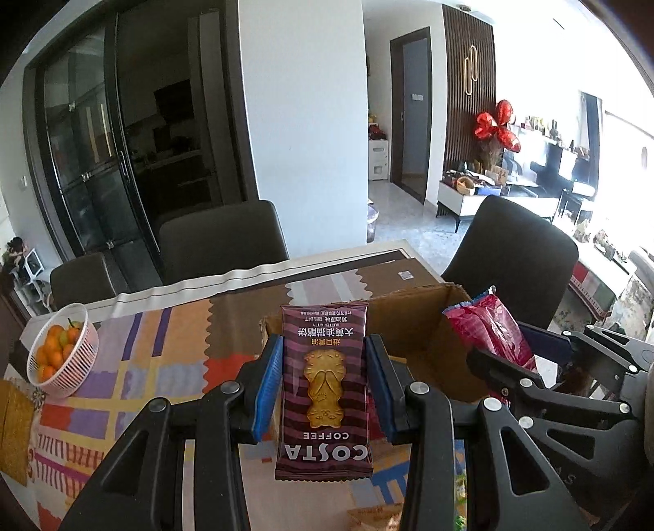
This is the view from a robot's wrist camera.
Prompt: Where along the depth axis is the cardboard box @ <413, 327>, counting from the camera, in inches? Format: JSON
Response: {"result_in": 12.3}

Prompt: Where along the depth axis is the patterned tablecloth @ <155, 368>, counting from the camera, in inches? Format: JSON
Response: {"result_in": 14.4}

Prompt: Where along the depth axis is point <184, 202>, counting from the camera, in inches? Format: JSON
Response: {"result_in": 111.6}

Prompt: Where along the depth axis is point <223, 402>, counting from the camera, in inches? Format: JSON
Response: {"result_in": 2.7}

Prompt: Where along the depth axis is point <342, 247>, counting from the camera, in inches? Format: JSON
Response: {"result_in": 61.0}

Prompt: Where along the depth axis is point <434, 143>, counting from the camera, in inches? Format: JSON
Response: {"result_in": 83.4}

